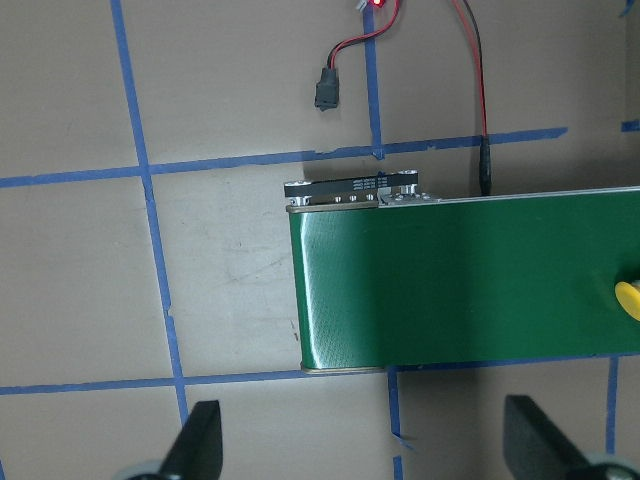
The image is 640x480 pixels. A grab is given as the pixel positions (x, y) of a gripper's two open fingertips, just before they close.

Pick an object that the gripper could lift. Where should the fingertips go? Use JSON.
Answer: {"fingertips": [[305, 88], [348, 89]]}

